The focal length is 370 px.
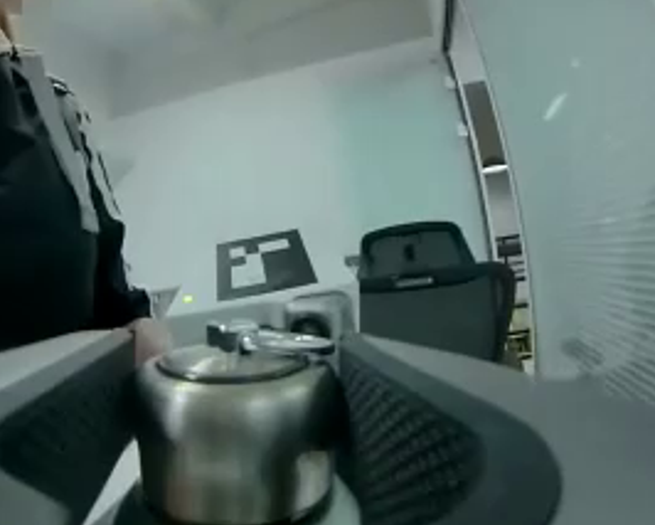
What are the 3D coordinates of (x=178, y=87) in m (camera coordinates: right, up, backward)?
(-1.318, 1.550, -2.904)

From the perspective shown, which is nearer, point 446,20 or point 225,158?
point 446,20

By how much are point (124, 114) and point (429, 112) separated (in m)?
2.812

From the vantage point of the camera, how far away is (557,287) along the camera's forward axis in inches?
45.34

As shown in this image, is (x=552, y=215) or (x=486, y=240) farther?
(x=486, y=240)

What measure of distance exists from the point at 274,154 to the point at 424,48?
1.350 metres

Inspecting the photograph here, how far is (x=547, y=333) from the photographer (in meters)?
1.292

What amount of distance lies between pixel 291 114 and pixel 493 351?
7.254 ft

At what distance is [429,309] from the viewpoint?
3.441 feet

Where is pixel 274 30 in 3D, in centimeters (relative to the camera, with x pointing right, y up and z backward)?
(-37.6, 190.3, -267.5)

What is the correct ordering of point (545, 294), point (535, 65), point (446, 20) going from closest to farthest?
point (535, 65) < point (545, 294) < point (446, 20)

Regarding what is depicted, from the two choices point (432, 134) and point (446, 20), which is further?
point (432, 134)

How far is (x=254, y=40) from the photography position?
2.720 meters

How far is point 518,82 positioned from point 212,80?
8.358ft

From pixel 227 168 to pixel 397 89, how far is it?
1.428 m

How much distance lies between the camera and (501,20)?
107.2 centimetres

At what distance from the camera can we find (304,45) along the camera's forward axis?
2.620 metres

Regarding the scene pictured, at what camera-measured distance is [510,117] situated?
129.2 centimetres

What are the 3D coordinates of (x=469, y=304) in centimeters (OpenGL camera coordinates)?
(37.2, -11.8, -102.1)

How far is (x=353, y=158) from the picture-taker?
8.379ft

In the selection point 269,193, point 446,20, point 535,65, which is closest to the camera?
point 535,65

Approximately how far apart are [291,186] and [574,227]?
6.600 ft

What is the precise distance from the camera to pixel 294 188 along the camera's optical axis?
105.21 inches
